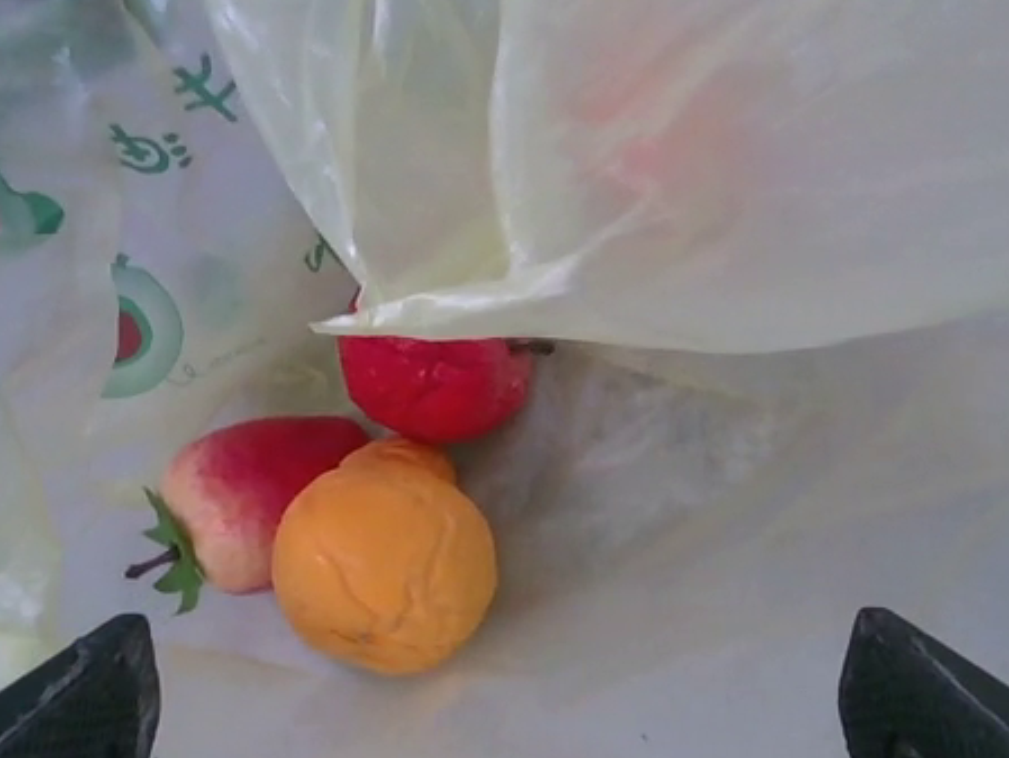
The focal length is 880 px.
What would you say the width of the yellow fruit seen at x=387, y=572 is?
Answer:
62 millimeters
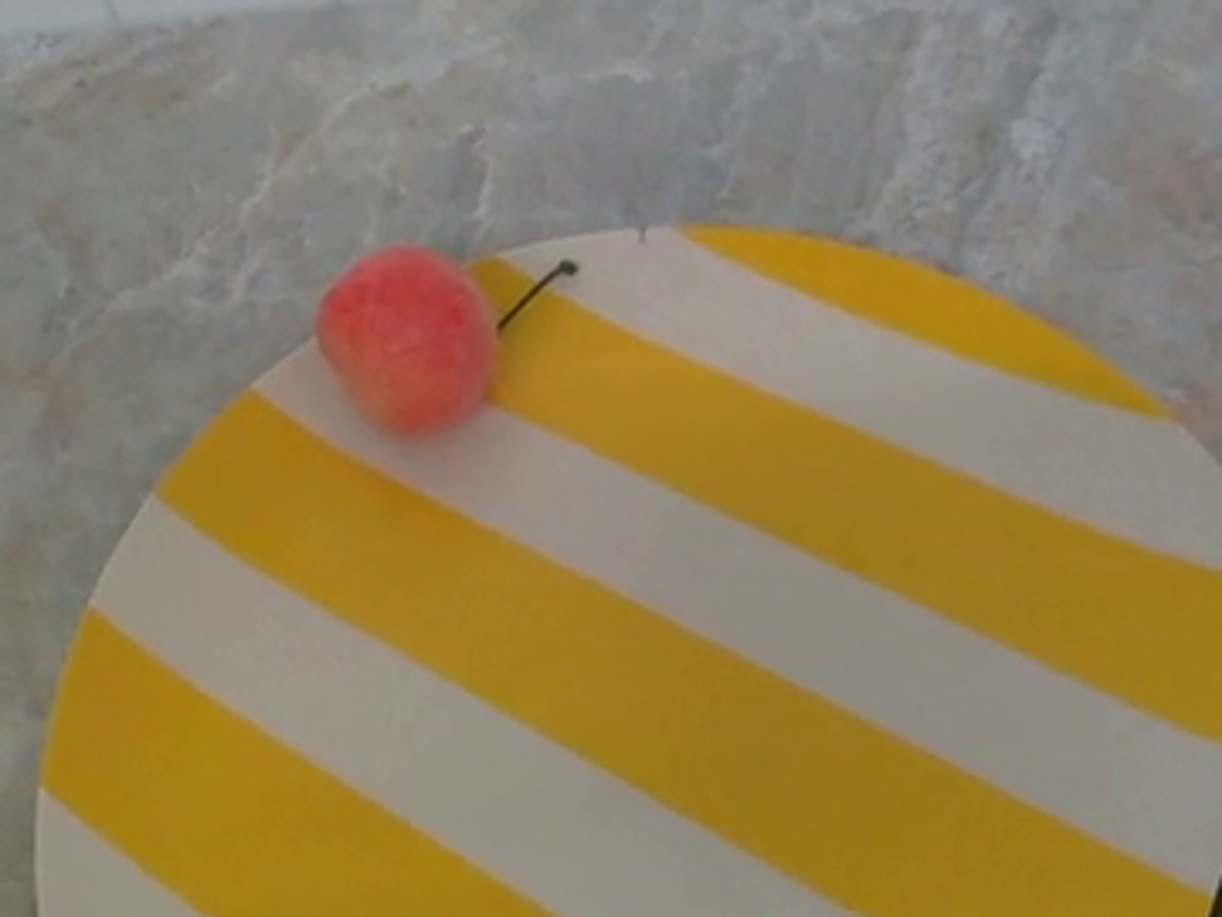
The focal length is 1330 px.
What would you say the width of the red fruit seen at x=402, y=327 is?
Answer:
37 millimeters
